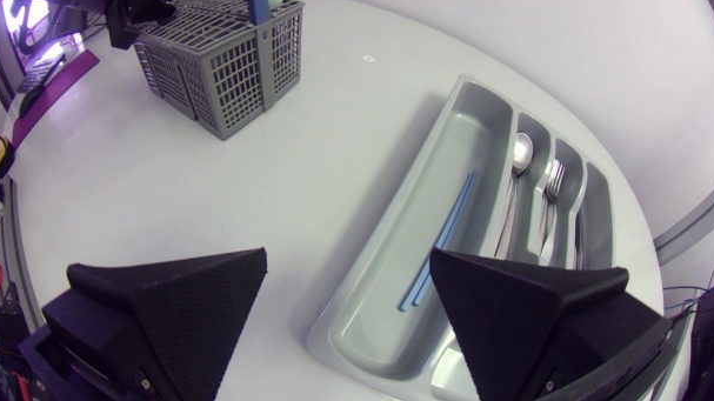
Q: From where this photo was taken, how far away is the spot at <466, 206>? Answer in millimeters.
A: 269 millimeters
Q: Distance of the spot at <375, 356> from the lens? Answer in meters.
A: 0.188 meters
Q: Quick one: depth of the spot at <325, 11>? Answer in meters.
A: 0.488 meters
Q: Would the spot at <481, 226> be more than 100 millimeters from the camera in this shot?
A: yes
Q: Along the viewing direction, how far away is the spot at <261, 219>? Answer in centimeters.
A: 23.5 centimeters
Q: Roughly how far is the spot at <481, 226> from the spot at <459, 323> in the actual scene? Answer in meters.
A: 0.163 meters
